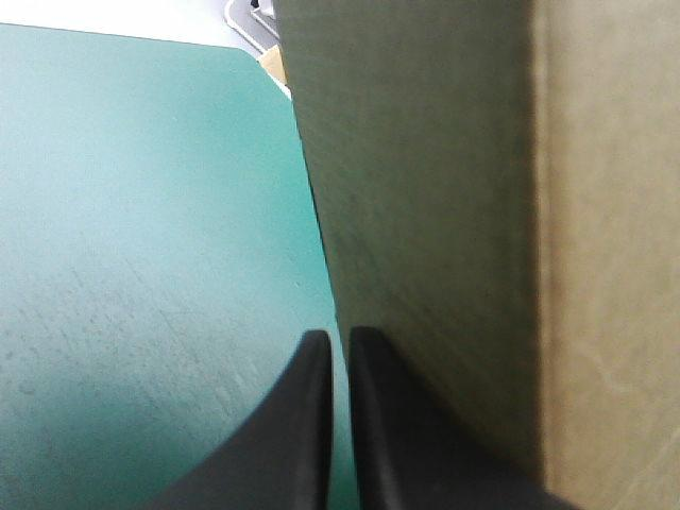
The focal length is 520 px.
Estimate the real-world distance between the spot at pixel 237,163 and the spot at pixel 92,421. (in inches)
13.4 inches
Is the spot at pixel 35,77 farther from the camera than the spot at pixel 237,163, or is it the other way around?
the spot at pixel 237,163
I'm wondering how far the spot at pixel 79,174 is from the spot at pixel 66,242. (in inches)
3.0 inches
